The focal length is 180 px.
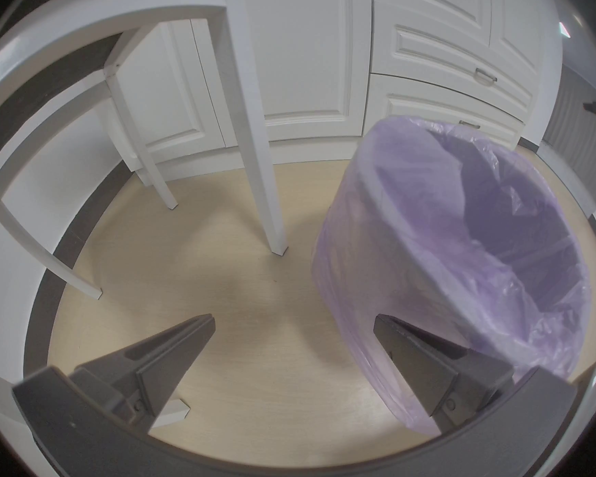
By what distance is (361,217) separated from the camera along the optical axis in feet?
0.292

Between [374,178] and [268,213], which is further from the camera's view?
[268,213]

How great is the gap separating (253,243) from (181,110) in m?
0.415

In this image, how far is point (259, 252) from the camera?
342 millimetres

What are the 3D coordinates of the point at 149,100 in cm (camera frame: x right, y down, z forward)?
(-40.1, -37.1, 30.0)

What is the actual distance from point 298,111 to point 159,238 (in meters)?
0.487

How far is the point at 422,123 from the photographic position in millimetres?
129

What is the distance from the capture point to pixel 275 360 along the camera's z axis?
0.231 m

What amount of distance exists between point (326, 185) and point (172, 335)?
1.489 ft

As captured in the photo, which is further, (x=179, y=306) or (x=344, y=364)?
(x=179, y=306)

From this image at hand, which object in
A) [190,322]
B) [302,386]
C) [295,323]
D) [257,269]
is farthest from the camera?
[257,269]

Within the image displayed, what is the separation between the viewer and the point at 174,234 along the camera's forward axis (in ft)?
1.258

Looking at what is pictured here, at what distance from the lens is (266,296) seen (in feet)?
0.953

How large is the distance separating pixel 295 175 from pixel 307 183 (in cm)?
5.3

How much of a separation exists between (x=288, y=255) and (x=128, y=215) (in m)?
0.572

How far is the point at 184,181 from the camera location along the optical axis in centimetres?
52.2

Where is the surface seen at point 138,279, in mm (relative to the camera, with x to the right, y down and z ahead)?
(-361, 98, 310)

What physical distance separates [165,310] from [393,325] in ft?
1.212

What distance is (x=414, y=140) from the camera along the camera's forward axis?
12.6cm

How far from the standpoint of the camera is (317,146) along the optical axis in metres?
0.487

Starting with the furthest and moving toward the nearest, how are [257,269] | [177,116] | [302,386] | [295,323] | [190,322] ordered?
[177,116] → [257,269] → [295,323] → [302,386] → [190,322]

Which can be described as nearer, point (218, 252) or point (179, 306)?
point (179, 306)

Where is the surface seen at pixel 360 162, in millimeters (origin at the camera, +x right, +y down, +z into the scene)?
(39, -46, 99)
